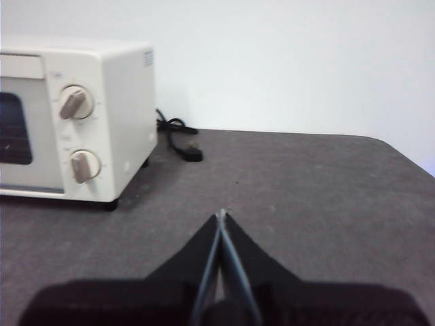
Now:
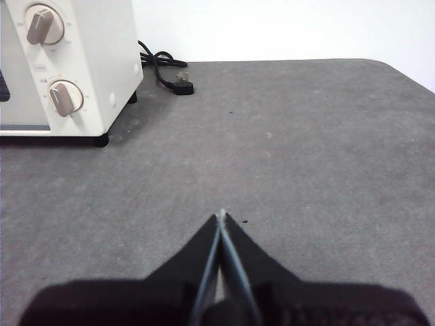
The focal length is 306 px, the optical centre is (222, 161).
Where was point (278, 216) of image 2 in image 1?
hidden
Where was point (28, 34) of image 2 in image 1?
[61, 111]
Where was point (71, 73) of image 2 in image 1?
[93, 144]
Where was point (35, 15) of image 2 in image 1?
[71, 96]
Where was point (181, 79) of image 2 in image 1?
[191, 147]
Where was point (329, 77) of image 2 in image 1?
[331, 153]
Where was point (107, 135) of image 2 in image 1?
[117, 200]
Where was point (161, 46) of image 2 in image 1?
[175, 111]
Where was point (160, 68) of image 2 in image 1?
[172, 134]
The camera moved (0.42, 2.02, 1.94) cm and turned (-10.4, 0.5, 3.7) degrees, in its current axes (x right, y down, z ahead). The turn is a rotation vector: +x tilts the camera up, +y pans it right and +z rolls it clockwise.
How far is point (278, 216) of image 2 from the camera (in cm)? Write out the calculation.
In image 1: hidden, so can't triangulate
Depth by eye ≈ 29.6 cm
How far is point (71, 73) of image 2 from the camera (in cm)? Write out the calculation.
In image 1: (93, 144)
Lens distortion: small
Corrected for the turn = (93, 144) rotated by (10.4, -0.5, -3.7) degrees = (84, 96)
Shift in y = 96 − 73 = 23 px
Pixels from centre = 96 − 161 = -65 px
Depth = (focal length × move down − pixels from centre × move ahead) ÷ shift = (306 × 2.02 − (-65) × 1.94) ÷ 23 = (618.12 − (-126.1)) ÷ 23 = 744.22 ÷ 23 = 32.4 cm
